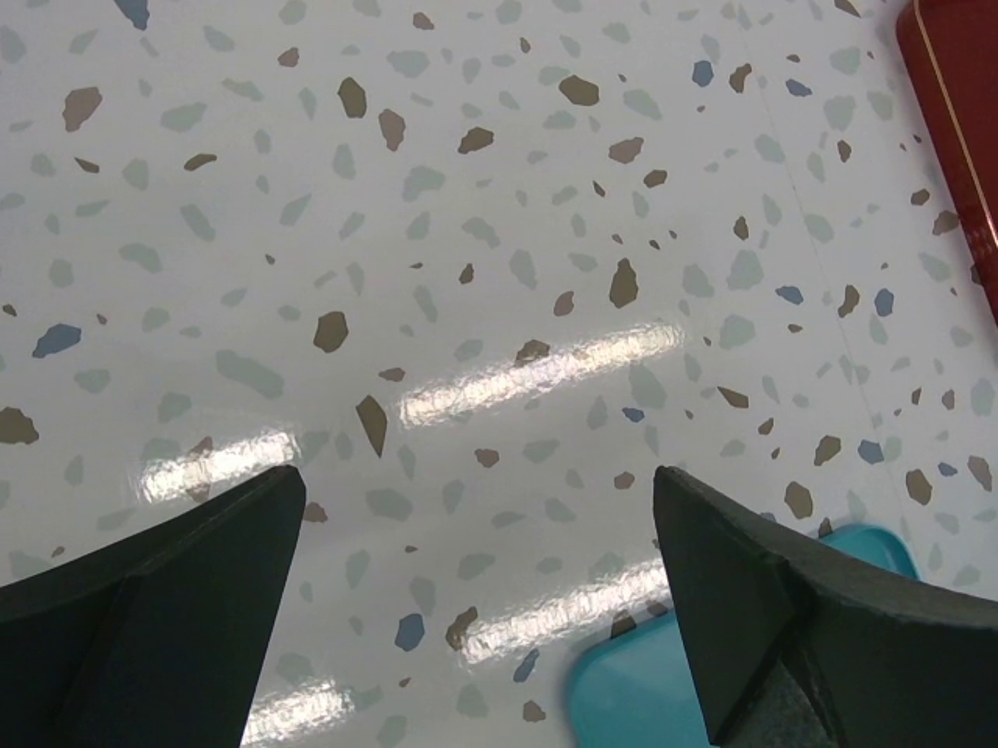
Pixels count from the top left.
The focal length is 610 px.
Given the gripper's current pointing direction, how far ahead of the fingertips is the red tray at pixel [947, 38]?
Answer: 0.301 m
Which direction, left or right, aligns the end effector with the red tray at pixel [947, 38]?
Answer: right
